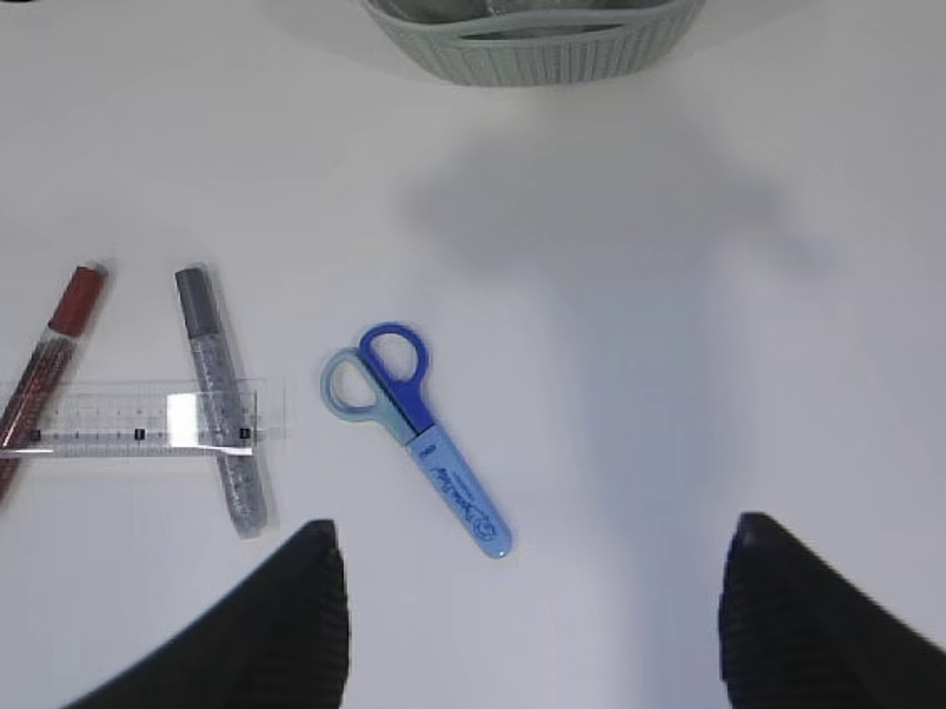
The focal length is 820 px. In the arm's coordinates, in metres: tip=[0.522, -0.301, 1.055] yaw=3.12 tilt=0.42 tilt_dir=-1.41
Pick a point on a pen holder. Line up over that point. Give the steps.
Pen holder: pixel (551, 45)
Going straight down, the gripper lands at: (563, 413)
Error right in the picture ≈ -0.003 m
Error up in the picture ≈ 0.150 m
Picture right, in the arm's axes = (cos(yaw), sin(yaw)) = (cos(3.12), sin(3.12)) = (-1.000, 0.022)
Picture up, in the arm's axes = (-sin(yaw), cos(yaw)) = (-0.022, -1.000)
Move = error right * picture right + error up * picture up = -0.003 * (-1.000, 0.022) + 0.150 * (-0.022, -1.000) = (0.000, -0.150) m
New position = tip + move = (0.522, -0.301) + (0.000, -0.150) = (0.522, -0.451) m
Distance to move = sqrt(0.000^2 + (-0.150)^2) = 0.150 m
Already lined up (within 0.02 m)? 0.150 >= 0.02, so no
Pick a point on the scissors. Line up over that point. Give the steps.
Scissors: pixel (397, 407)
Going straight down, the gripper lands at: (563, 413)
Error right in the picture ≈ -0.078 m
Error up in the picture ≈ 0.003 m
Picture right, in the arm's axes = (cos(yaw), sin(yaw)) = (cos(3.12), sin(3.12)) = (-1.000, 0.022)
Picture up, in the arm's axes = (-sin(yaw), cos(yaw)) = (-0.022, -1.000)
Move = error right * picture right + error up * picture up = -0.078 * (-1.000, 0.022) + 0.003 * (-0.022, -1.000) = (0.078, -0.005) m
New position = tip + move = (0.522, -0.301) + (0.078, -0.005) = (0.600, -0.306) m
Distance to move = sqrt(0.078^2 + (-0.005)^2) = 0.078 m
Already lined up (within 0.02 m)? 0.078 >= 0.02, so no
